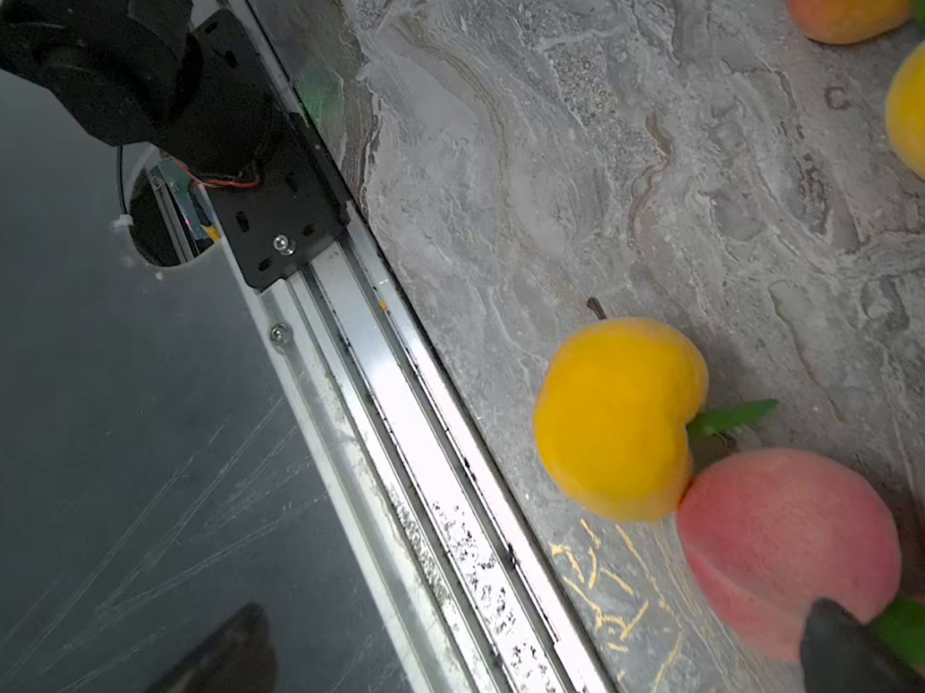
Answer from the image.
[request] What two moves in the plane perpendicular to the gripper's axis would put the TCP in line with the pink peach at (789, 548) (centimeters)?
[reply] Move the gripper 8.2 cm to the right and 5.5 cm down.
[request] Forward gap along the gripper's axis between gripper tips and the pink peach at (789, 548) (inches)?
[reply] 2.7 in ahead.
